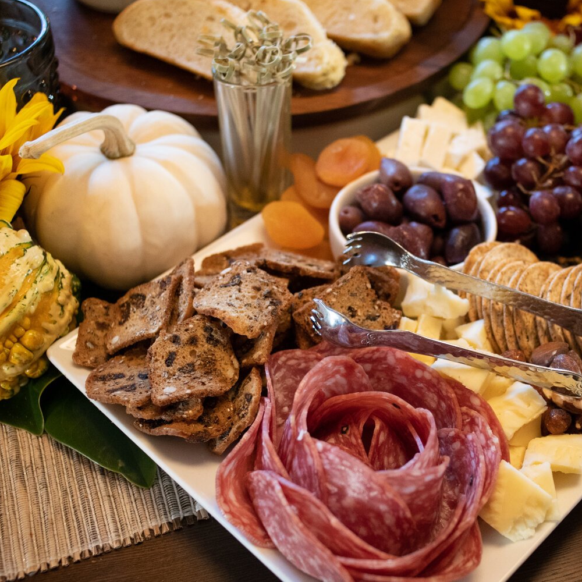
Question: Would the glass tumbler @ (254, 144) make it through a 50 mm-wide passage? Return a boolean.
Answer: True

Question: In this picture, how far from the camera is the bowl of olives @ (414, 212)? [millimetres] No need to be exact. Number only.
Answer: 480

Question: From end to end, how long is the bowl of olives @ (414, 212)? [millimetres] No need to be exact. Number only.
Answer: 80

